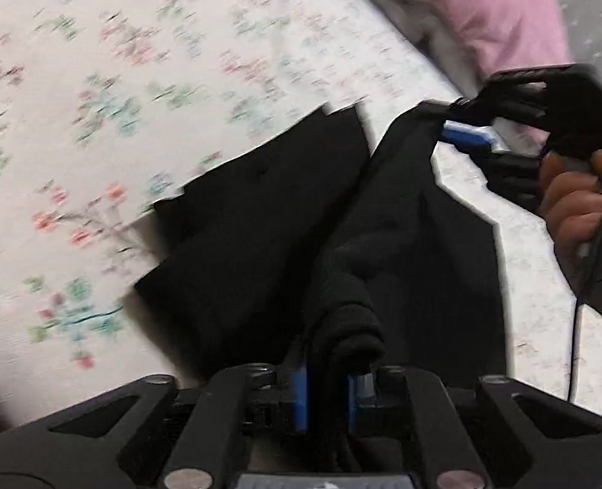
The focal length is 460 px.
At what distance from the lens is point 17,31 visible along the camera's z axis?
21.7 cm

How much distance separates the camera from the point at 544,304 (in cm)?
54.3

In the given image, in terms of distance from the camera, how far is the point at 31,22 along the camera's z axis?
0.744 feet

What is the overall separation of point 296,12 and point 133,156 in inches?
13.41

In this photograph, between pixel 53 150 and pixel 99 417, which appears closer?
pixel 99 417

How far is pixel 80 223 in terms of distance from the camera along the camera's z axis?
7.88 inches

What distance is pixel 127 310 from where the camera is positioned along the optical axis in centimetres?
19.6

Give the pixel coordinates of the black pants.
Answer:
(272, 246)

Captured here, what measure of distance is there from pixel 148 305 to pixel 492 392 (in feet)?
0.538

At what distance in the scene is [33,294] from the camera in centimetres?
16.9

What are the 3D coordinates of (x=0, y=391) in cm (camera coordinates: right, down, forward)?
(-11.7, 5.8, 14.1)

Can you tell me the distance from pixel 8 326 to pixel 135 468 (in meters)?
0.129

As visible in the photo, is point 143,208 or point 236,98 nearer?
point 143,208

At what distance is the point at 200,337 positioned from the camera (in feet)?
0.637

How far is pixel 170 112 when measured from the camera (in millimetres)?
275

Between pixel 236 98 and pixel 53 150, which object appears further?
pixel 236 98

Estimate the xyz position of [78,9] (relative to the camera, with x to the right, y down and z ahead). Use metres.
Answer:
(-0.159, -0.162, 0.259)

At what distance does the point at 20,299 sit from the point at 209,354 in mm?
87
